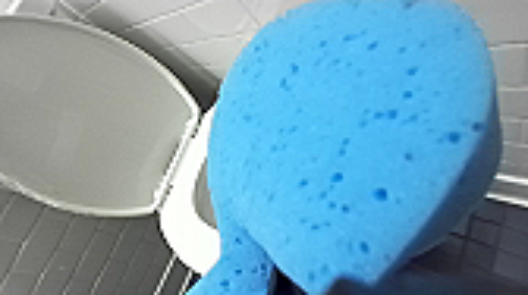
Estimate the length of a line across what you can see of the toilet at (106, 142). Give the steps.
Actual size ≈ 36.0 cm
Edge pixels: (76, 210), (147, 53)
Size in the image = √((147 − 76)² + (210 − 53)²) = 172 px
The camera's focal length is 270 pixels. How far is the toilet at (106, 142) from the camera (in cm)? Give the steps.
Depth = focal length × actual size ÷ size in the image = 270 × 36.0 ÷ 172 = 56.5 cm
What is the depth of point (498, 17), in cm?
32.4
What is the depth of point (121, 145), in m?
0.606
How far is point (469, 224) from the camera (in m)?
0.618
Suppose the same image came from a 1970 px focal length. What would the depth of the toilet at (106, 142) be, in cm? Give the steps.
Depth = focal length × actual size ÷ size in the image = 1970 × 36.0 ÷ 172 = 412.3 cm
